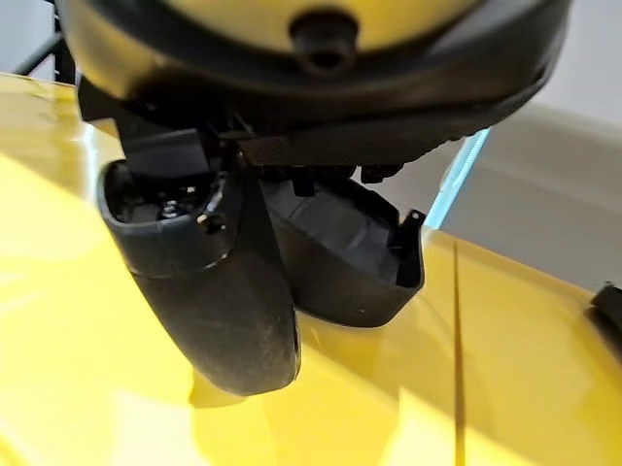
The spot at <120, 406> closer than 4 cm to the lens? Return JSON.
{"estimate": false}
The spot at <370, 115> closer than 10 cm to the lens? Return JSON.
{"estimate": true}
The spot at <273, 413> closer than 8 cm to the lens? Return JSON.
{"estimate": false}
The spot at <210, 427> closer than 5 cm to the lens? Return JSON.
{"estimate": false}
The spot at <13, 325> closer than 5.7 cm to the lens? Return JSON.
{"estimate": false}
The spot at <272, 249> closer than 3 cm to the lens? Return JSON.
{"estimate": false}
